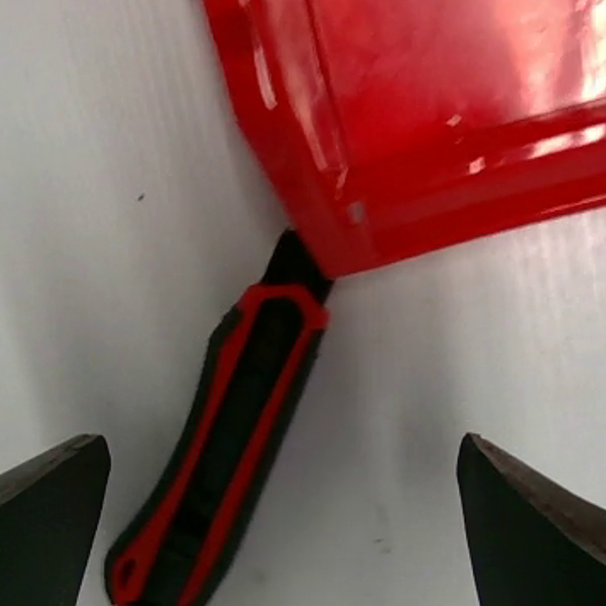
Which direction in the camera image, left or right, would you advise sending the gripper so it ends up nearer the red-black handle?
left
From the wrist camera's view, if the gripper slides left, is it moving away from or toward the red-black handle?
toward
